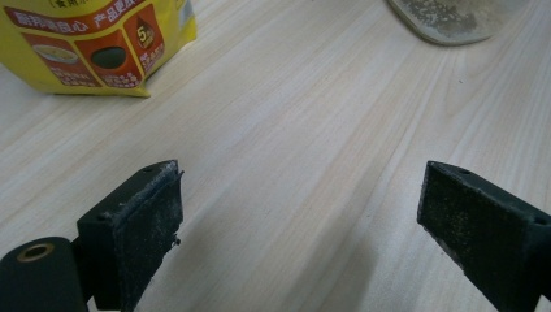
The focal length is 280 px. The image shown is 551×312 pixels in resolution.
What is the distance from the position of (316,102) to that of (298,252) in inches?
3.03

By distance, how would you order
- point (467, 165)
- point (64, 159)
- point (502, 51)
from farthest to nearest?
point (502, 51)
point (467, 165)
point (64, 159)

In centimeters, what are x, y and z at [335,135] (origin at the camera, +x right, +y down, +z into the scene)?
(3.0, -1.0, 13.9)

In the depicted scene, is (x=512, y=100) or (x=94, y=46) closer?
(x=94, y=46)

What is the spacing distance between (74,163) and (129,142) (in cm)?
2.3

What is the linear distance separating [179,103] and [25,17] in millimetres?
61

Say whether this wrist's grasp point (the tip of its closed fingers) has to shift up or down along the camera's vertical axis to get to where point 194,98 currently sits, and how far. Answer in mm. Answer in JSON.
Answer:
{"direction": "up", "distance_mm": 36}

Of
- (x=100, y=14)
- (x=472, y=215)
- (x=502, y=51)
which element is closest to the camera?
(x=472, y=215)

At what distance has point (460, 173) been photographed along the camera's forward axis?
0.267ft

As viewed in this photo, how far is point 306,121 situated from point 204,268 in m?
0.081

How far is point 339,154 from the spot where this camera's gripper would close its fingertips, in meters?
0.031

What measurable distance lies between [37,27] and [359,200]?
13.6cm

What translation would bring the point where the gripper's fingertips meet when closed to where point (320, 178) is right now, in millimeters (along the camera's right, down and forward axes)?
(11, 3, 14)

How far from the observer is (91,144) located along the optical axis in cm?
12.3

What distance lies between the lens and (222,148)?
129 millimetres

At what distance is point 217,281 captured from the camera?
103mm

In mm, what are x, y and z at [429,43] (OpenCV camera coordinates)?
(99, -73, 181)

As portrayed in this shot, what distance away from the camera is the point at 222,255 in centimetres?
10.8

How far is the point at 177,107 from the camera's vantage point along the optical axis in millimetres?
137

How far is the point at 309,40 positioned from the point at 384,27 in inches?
2.13

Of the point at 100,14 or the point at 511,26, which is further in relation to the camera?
the point at 511,26

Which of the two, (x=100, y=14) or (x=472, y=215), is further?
(x=100, y=14)

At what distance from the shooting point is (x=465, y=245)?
0.247 ft

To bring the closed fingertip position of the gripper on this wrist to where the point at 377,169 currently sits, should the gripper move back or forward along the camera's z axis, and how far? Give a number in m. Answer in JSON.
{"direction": "forward", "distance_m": 0.019}

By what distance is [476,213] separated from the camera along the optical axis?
2.82 inches

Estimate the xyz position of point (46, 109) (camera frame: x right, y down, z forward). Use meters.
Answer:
(-0.106, -0.021, 0.129)

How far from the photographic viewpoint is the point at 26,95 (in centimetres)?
13.1
